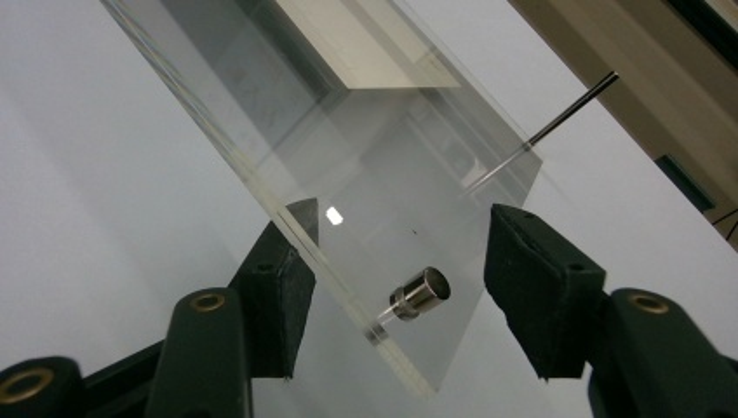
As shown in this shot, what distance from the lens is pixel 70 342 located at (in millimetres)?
109

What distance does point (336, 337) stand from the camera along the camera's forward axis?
14.7 centimetres

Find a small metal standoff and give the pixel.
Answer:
[418,293]

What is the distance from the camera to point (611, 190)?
1.002 ft

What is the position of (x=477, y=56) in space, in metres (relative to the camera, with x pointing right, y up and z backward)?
(0.089, 0.124, -0.307)

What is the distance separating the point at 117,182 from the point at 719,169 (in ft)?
5.051

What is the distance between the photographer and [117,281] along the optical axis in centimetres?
12.1

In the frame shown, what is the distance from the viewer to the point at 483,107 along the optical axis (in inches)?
10.41

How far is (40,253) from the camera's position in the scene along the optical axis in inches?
4.53

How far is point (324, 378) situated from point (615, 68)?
147.3cm

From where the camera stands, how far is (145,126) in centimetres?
14.6

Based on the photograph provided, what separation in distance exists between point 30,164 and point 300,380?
0.114 m

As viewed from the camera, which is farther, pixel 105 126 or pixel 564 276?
pixel 105 126

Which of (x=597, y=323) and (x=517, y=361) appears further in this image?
(x=517, y=361)

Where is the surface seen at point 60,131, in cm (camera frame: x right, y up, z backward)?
(-10.6, 2.6, -12.9)

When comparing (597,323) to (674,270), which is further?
(674,270)

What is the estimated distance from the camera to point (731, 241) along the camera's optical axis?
1172 millimetres

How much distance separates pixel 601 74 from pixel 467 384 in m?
1.435
